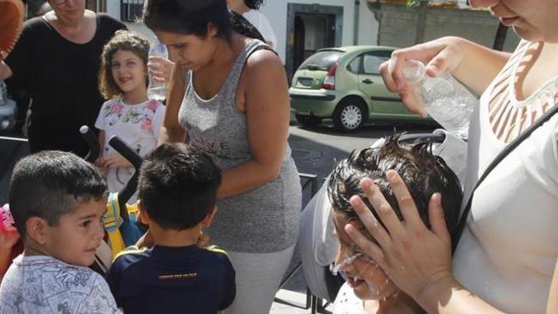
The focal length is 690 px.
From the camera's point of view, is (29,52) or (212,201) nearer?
(212,201)

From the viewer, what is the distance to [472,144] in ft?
4.48

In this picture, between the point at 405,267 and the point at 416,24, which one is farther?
the point at 416,24

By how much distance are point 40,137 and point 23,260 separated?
76.4 inches

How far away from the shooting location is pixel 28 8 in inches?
672

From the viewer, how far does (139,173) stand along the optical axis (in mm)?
2266

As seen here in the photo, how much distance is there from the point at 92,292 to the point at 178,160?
504mm

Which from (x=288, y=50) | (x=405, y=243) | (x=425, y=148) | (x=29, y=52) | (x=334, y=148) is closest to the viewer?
(x=405, y=243)

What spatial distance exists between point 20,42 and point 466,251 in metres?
3.09

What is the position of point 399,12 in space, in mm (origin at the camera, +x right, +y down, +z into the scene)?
(3744, -4488, 21603)

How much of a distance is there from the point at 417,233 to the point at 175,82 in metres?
1.74

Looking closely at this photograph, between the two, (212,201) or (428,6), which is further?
(428,6)

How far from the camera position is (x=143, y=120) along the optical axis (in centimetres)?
375

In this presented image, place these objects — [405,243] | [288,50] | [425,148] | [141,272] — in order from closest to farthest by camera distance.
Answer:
[405,243] < [425,148] < [141,272] < [288,50]

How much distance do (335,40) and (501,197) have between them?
20.6m

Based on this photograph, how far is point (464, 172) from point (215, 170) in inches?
37.3

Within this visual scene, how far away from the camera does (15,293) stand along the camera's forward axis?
1887 mm

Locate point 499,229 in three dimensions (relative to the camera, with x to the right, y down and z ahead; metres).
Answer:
(0.35, 0.11, 1.10)

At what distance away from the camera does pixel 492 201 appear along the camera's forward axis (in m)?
1.12

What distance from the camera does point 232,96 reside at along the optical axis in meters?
2.34

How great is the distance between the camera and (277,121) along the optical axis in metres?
2.29

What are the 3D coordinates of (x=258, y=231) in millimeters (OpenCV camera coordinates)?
(-72, 261, 2426)

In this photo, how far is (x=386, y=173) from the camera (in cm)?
127
